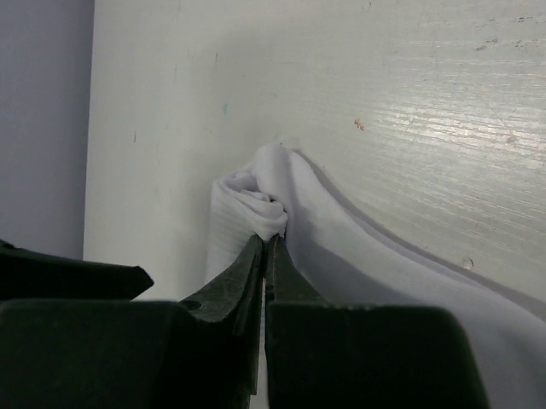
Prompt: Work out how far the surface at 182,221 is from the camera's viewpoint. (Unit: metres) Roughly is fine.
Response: 0.26

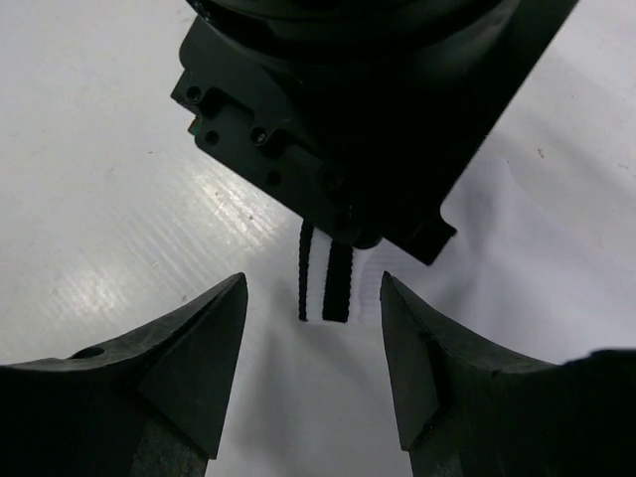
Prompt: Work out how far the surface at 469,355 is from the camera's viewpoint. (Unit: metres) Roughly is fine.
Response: 0.07

